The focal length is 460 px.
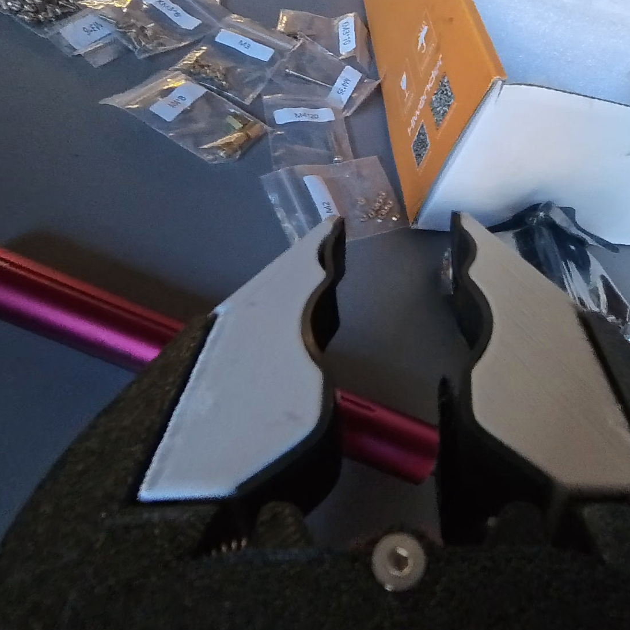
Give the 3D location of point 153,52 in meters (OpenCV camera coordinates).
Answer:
(-0.075, -0.131, 0.233)

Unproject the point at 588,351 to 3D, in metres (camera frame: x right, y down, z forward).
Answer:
(0.050, 0.006, 0.077)

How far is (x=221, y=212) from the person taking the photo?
200 mm

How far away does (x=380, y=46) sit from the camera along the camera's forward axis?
25.4cm

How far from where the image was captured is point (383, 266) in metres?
0.201

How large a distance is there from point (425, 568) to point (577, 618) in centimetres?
1.6

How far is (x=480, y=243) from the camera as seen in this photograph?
0.353 ft

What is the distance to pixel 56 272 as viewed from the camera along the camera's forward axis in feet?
0.544

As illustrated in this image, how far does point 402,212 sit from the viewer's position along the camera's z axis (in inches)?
8.54

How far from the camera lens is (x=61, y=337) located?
161 mm

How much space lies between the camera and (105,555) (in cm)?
6.6

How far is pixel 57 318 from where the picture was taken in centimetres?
15.9

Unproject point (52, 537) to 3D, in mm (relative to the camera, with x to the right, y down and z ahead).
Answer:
(-31, 26, 69)
